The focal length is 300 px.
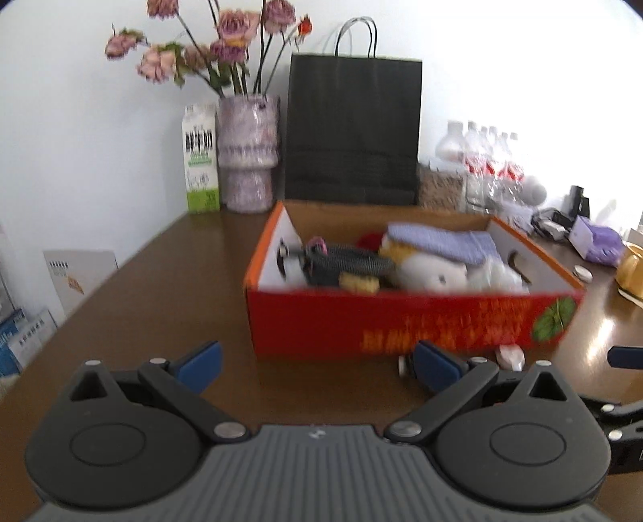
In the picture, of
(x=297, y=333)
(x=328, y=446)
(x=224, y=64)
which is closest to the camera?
(x=328, y=446)

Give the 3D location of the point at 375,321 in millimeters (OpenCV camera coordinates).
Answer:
(43, 39, 219)

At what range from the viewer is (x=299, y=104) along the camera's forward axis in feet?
1.65

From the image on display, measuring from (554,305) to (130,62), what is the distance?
3.176ft

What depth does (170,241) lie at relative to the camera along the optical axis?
0.47 metres

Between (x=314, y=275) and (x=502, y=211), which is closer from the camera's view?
(x=314, y=275)

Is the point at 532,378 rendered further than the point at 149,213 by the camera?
No

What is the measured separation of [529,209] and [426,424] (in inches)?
26.37

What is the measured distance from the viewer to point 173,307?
304mm

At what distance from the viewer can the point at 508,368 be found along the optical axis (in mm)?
221

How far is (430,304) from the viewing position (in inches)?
8.29

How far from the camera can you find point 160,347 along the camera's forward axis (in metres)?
0.25

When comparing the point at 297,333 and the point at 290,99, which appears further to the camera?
the point at 290,99

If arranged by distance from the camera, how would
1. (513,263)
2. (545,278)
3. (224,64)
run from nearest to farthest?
(545,278)
(513,263)
(224,64)

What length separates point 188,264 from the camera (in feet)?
1.30

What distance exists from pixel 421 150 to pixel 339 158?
22.7cm

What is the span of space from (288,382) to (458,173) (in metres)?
0.52

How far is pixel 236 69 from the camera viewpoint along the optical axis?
1.459 feet

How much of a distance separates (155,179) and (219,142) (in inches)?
10.37

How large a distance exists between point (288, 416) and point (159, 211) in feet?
2.34

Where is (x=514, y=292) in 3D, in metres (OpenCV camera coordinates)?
(0.162, 0.020, 0.210)

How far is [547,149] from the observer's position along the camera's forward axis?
584 mm

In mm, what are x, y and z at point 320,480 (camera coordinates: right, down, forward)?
(0, 38, 44)
